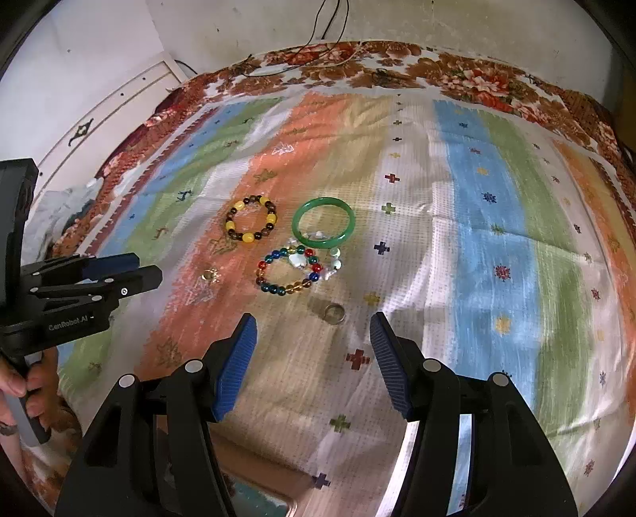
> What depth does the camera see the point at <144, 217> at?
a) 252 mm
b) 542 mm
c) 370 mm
c
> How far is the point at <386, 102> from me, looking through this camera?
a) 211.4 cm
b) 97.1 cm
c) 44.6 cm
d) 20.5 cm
c
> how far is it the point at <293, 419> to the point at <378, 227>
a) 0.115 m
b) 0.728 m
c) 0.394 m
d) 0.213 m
d
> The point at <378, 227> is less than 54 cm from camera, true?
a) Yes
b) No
a
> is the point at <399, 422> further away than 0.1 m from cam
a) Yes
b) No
a
